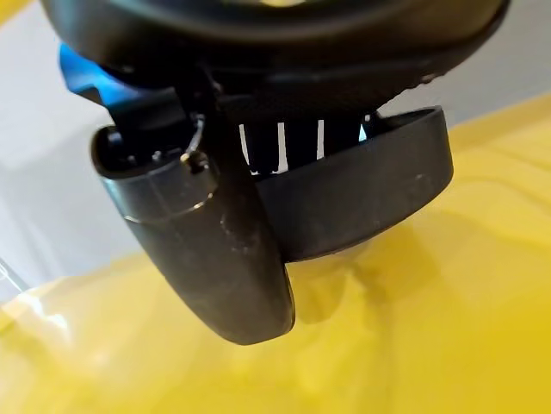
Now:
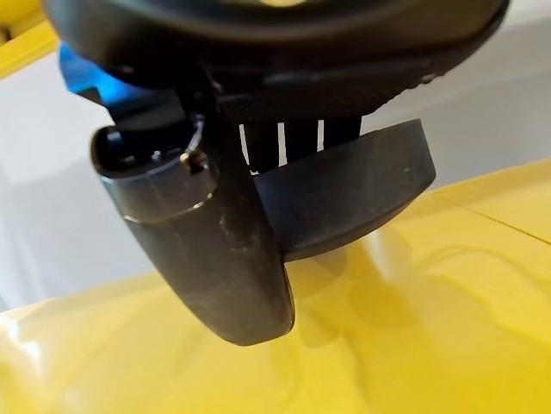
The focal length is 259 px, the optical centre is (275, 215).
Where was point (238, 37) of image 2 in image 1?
on the gripper
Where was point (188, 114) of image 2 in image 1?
on the gripper
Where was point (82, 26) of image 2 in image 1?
on the gripper
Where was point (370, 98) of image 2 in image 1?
on the gripper
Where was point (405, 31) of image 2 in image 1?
on the gripper
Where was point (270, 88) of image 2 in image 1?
on the gripper
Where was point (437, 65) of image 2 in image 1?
on the gripper
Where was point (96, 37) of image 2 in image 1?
on the gripper
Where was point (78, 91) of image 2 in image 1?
on the gripper
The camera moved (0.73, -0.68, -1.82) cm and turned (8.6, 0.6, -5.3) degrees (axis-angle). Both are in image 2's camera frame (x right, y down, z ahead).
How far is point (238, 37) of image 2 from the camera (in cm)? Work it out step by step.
Same point in image 1: it moves with the camera, so can't triangulate
Estimated depth ≈ 4.3 cm
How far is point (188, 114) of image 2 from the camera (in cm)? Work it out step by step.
Same point in image 1: it moves with the camera, so can't triangulate
Estimated depth ≈ 5.4 cm
